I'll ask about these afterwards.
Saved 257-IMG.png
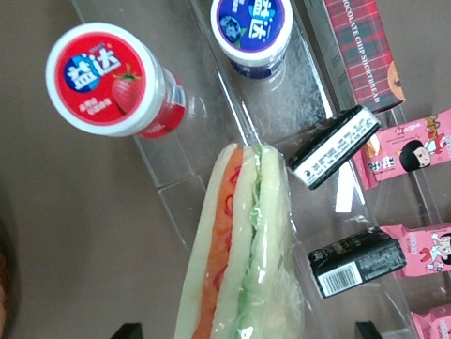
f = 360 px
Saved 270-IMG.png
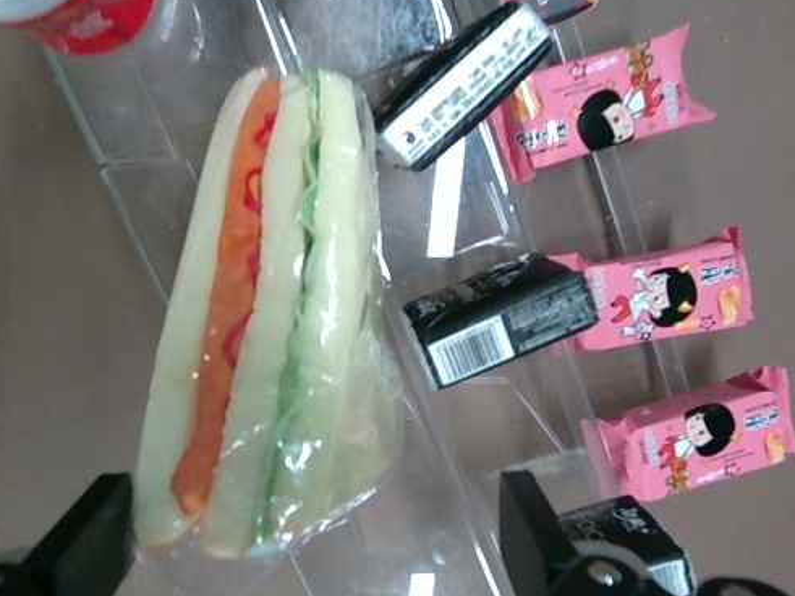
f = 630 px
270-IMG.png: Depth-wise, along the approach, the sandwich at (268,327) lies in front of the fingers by 0.8 cm.
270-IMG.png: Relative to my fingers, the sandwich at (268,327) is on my left.
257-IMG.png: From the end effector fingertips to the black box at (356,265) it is 15.3 cm.
